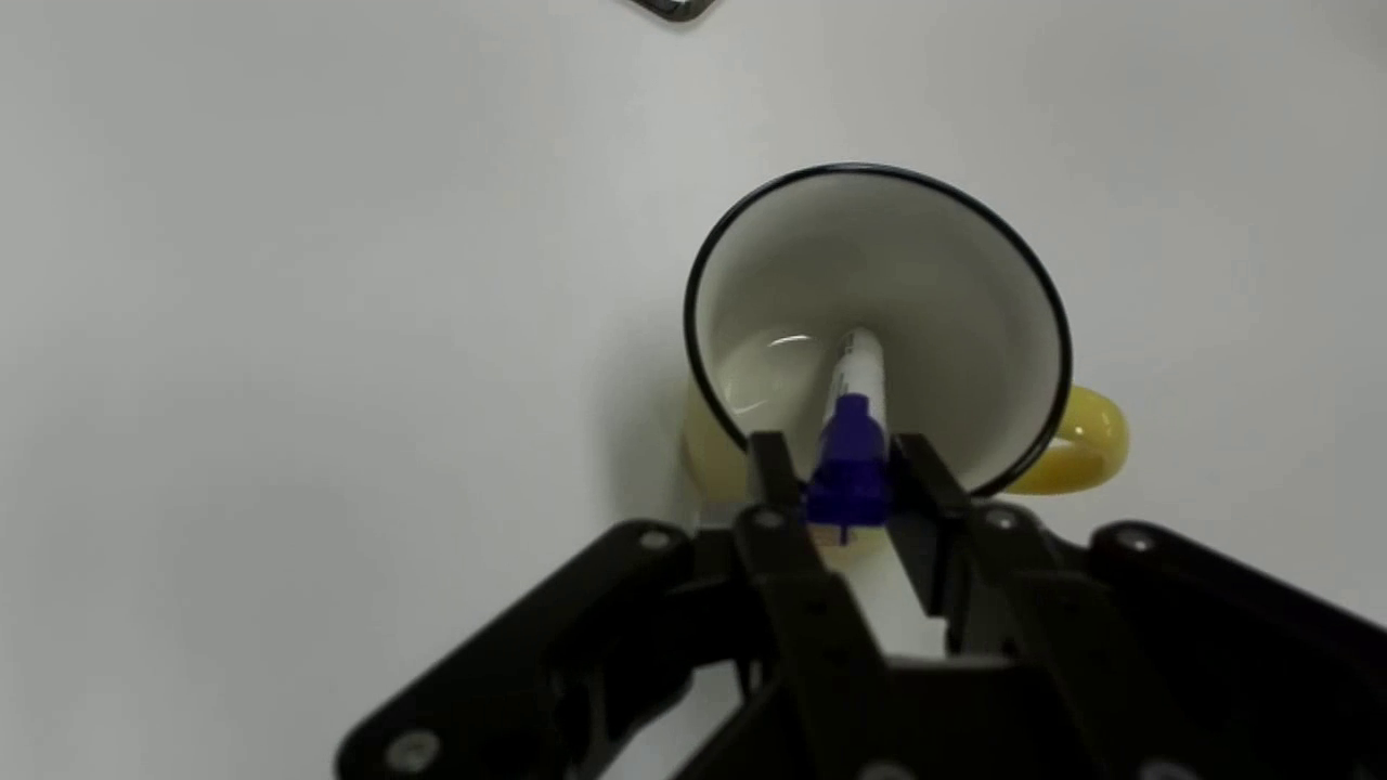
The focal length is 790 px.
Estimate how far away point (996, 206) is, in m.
0.316
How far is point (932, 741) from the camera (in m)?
0.079
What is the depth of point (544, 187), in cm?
30.5
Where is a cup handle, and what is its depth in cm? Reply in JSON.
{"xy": [1080, 464], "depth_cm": 22.6}
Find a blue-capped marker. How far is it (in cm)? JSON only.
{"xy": [850, 494], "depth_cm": 16.0}
